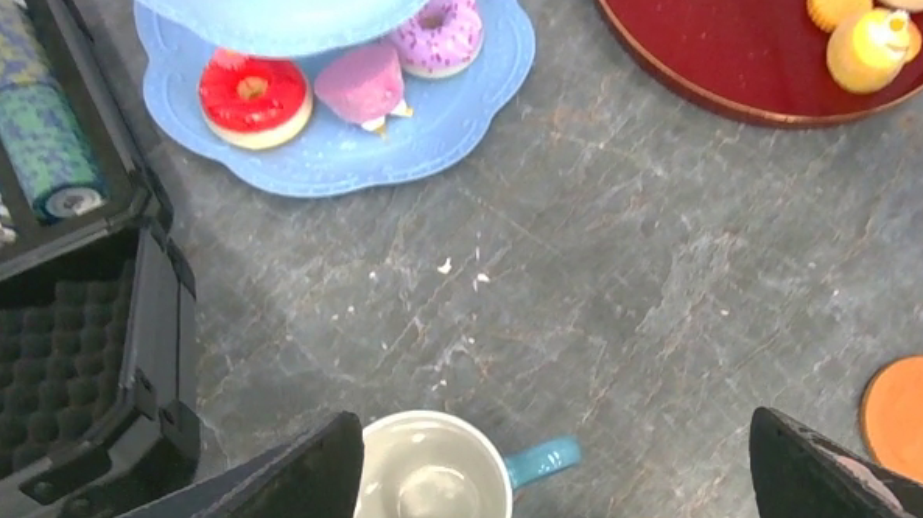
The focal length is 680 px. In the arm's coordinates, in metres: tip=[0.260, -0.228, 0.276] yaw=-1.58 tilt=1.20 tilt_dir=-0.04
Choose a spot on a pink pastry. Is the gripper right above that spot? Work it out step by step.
Pink pastry: at (360, 81)
Spot straight below the gripper: (529, 509)
Offset right in the picture ≈ -0.107 m
Offset up in the picture ≈ 0.254 m
Picture right, in the arm's axes = (cos(yaw), sin(yaw)) = (cos(-1.58), sin(-1.58)) = (-0.009, -1.000)
Picture up, in the arm's axes = (-sin(yaw), cos(yaw)) = (1.000, -0.009)
Move = offset right × picture right + offset up × picture up = -0.107 × (-0.009, -1.000) + 0.254 × (1.000, -0.009) = (0.255, 0.105) m
Target = tip + move = (0.260, -0.228) + (0.255, 0.105) = (0.515, -0.123) m
Distance to move = √(0.255² + 0.105²) = 0.276 m
Lined up (within 0.02 m)? 0.276 ≥ 0.02, so no
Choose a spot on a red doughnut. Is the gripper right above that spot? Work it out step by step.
Red doughnut: at (256, 94)
Spot straight below the gripper: (529, 509)
Offset right in the picture ≈ -0.178 m
Offset up in the picture ≈ 0.257 m
Picture right, in the arm's axes = (cos(yaw), sin(yaw)) = (cos(-1.58), sin(-1.58)) = (-0.009, -1.000)
Picture up, in the arm's axes = (-sin(yaw), cos(yaw)) = (1.000, -0.009)
Move = offset right × picture right + offset up × picture up = -0.178 × (-0.009, -1.000) + 0.257 × (1.000, -0.009) = (0.259, 0.176) m
Target = tip + move = (0.260, -0.228) + (0.259, 0.176) = (0.519, -0.052) m
Distance to move = √(0.259² + 0.176²) = 0.313 m
Lined up (within 0.02 m)? 0.313 ≥ 0.02, so no
